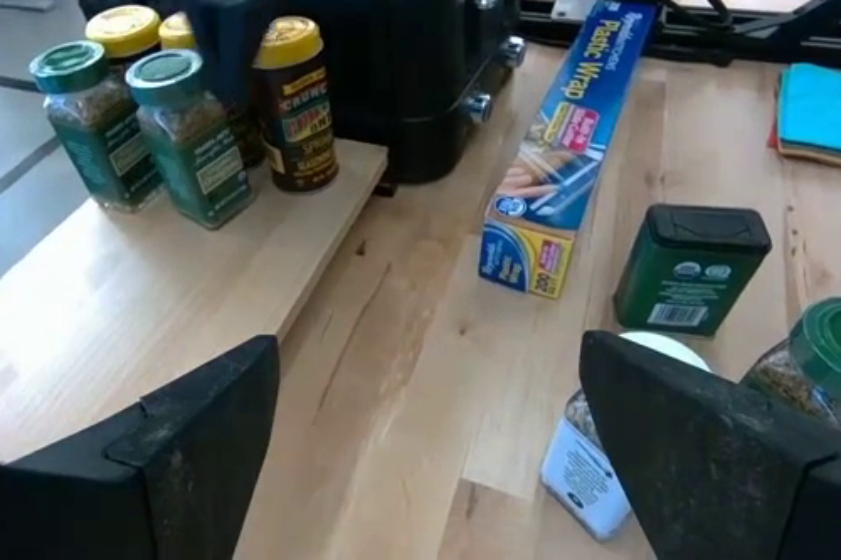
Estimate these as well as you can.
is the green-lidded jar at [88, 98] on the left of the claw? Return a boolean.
True
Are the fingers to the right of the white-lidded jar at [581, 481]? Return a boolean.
False
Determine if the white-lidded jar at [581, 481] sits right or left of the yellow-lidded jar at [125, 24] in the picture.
Right
